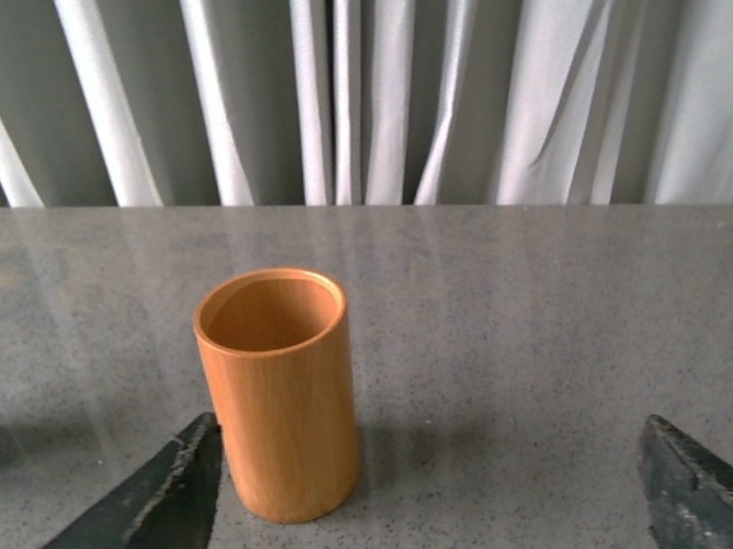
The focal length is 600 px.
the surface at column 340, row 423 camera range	330 mm
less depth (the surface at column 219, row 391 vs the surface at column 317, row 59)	the surface at column 219, row 391
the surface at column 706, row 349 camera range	473 mm
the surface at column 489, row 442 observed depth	398 mm
